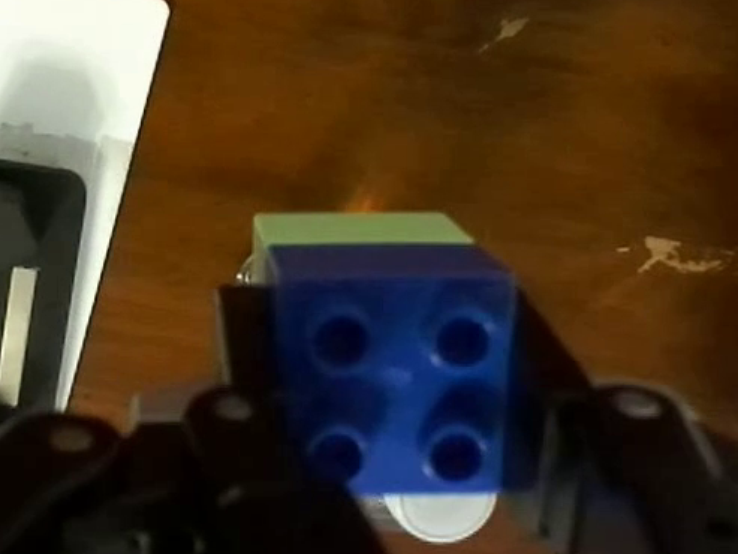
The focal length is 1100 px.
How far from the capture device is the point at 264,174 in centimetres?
45.6

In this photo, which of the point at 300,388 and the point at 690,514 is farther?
the point at 300,388

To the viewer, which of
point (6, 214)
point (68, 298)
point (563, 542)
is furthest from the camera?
point (68, 298)

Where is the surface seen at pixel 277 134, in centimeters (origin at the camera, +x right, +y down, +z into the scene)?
(-3.8, -5.9, 45.3)

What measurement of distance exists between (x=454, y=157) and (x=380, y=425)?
33.4cm

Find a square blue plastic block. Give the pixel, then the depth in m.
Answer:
[392,409], 0.150 m

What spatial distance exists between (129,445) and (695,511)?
0.059 meters

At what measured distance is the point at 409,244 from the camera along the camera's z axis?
16.8 cm

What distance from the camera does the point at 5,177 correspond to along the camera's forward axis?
41.1cm

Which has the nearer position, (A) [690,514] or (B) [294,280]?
(A) [690,514]

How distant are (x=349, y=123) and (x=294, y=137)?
0.024 meters

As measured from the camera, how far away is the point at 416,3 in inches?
17.90

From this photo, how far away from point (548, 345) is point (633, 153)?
35.9 centimetres

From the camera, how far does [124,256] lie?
44.9 cm

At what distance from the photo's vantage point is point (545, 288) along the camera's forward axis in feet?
1.641

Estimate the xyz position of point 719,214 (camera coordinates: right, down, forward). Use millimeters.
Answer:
(149, -28, 512)

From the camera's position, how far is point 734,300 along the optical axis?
0.524 metres

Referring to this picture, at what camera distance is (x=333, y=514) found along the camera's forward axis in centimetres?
10.1
